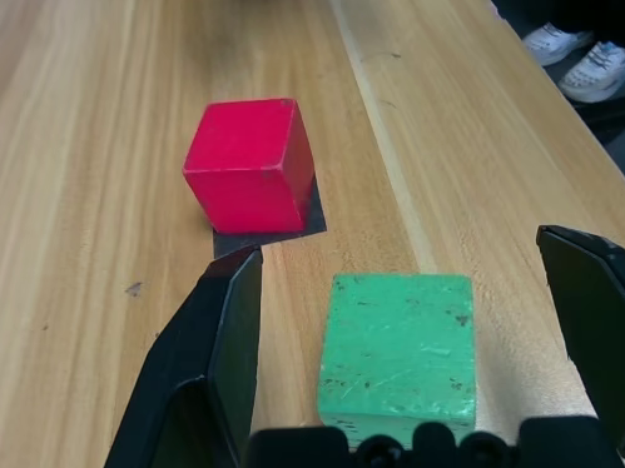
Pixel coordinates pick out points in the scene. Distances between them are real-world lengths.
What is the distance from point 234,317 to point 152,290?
4.90 inches

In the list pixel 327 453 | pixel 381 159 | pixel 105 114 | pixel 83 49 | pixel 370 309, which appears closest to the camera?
pixel 327 453

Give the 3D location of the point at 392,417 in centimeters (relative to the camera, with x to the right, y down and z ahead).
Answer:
(2.0, 4.5, 12.1)

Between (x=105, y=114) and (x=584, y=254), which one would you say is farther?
(x=105, y=114)

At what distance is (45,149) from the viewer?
28.3cm

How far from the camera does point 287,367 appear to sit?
0.177m

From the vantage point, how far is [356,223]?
8.20 inches

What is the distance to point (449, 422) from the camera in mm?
118

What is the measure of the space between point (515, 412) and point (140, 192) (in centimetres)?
19.2

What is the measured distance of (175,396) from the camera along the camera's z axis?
7.5cm

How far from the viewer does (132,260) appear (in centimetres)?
22.2

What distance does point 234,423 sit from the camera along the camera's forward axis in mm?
86

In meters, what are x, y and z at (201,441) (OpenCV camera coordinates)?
(-0.018, 0.034, 0.082)

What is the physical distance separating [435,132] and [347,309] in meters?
0.124

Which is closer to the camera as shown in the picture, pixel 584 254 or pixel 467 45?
pixel 584 254

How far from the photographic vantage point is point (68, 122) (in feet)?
0.968

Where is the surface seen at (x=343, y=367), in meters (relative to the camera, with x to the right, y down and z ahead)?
(0.008, 0.035, 0.130)

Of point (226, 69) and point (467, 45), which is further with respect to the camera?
point (226, 69)

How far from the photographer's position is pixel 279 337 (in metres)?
0.185

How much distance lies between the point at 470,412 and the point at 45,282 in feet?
0.623

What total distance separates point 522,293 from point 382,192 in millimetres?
73

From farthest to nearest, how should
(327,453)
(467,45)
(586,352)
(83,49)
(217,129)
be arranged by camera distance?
(83,49)
(467,45)
(217,129)
(586,352)
(327,453)

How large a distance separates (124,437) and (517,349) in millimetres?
132
